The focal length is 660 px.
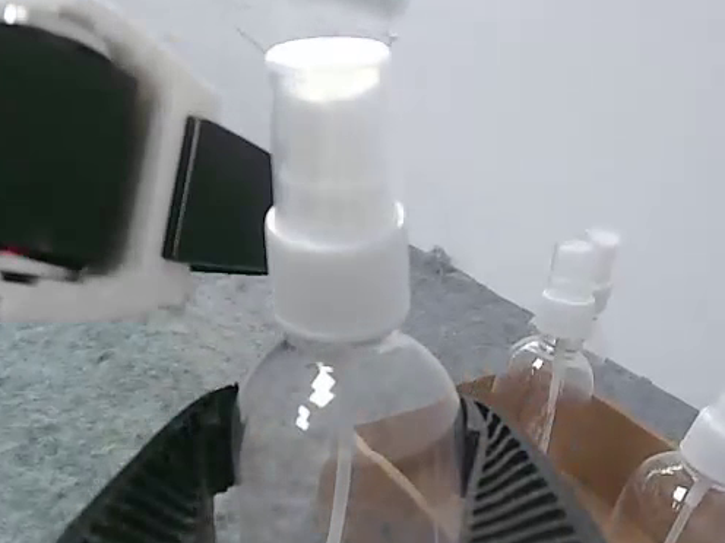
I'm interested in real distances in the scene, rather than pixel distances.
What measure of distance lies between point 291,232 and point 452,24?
0.66 m

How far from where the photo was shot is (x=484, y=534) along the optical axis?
0.305ft

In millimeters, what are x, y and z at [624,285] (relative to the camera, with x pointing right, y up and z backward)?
(244, -13, -613)

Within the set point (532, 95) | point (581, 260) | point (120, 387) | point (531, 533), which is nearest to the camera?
point (531, 533)

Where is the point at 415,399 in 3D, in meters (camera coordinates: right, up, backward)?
(0.009, -0.022, -0.112)

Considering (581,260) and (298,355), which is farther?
(581,260)

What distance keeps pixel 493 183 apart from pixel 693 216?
20.8 cm

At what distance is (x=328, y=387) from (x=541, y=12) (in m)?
0.60

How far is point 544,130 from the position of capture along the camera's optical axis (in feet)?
2.08

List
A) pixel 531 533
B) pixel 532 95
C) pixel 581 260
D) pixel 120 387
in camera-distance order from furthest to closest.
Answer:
pixel 532 95 > pixel 120 387 > pixel 581 260 > pixel 531 533

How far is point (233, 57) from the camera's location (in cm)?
103.8

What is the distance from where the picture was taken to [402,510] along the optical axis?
0.366ft

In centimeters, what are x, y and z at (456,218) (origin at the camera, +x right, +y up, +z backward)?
(10.6, 6.0, -74.2)

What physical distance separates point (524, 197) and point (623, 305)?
14.5 cm

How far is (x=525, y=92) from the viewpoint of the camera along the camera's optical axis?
64.3 cm

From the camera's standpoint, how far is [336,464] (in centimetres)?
10.9

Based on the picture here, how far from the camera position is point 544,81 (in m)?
0.63

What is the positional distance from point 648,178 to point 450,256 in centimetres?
24.8

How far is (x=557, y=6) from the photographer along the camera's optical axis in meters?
0.61

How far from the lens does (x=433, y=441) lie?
11.3cm

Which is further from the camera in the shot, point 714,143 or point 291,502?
point 714,143

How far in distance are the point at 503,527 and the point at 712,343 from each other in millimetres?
538

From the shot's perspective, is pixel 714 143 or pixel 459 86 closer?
pixel 714 143
